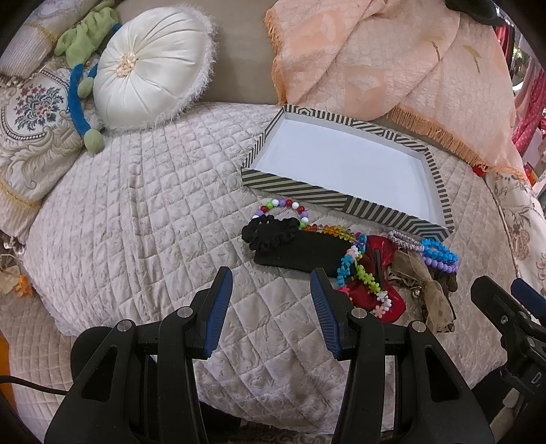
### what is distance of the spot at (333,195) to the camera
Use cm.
Around 25.8 centimetres.

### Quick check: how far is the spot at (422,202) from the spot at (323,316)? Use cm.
Looks like 32.7 centimetres.

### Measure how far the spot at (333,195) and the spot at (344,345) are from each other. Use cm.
Looks like 21.7 centimetres.

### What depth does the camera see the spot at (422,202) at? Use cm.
It's about 29.6 centimetres away.

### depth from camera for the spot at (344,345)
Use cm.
Roughly 6.4 centimetres from the viewpoint.

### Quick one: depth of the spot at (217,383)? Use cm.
Roughly 16.2 centimetres from the viewpoint.

